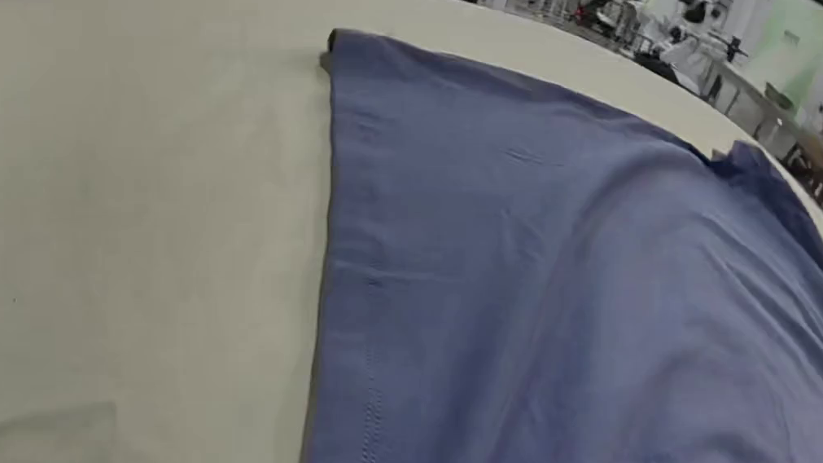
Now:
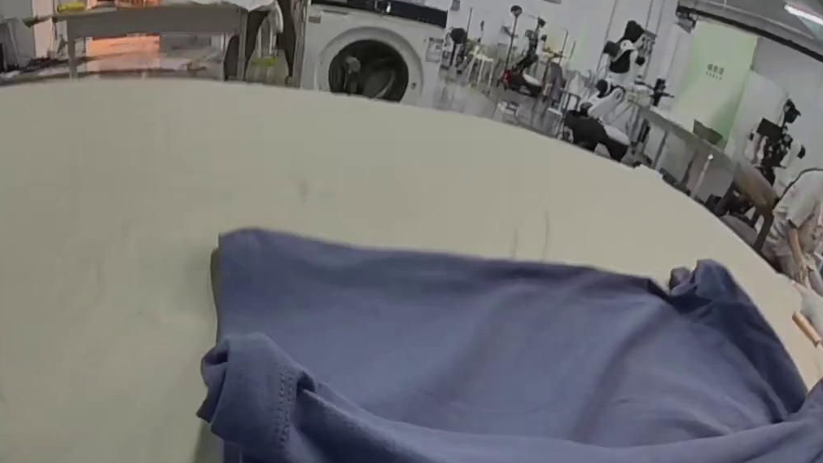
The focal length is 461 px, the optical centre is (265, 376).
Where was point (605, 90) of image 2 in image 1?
[678, 37]
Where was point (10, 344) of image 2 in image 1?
[150, 91]
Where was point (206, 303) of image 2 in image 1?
[316, 79]
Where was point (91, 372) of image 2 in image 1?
[226, 104]
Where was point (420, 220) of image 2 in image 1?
[490, 66]
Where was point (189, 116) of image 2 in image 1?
out of view
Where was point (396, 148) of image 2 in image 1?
[468, 25]
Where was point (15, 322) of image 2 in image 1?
[151, 81]
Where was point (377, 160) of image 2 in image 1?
[451, 28]
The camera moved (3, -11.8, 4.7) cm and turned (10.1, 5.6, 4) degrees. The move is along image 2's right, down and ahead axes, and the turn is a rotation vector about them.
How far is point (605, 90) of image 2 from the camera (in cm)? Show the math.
In image 1: (678, 37)
Lens distortion: too large to triangulate
Depth by eye ~ 323.9 cm
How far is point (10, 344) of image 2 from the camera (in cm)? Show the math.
In image 1: (150, 91)
Lens distortion: too large to triangulate
Depth by eye ~ 24.0 cm
